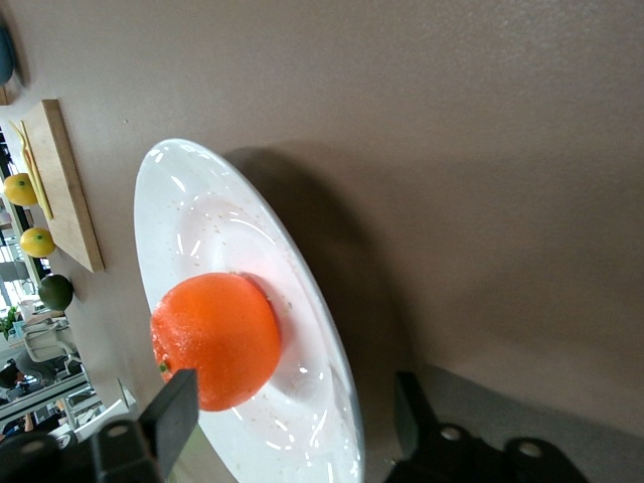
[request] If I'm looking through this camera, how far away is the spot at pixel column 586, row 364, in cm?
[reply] ~11.1 cm
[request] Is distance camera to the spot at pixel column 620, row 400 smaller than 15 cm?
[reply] yes
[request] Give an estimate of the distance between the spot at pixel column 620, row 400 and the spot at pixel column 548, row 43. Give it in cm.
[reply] ~9.8 cm
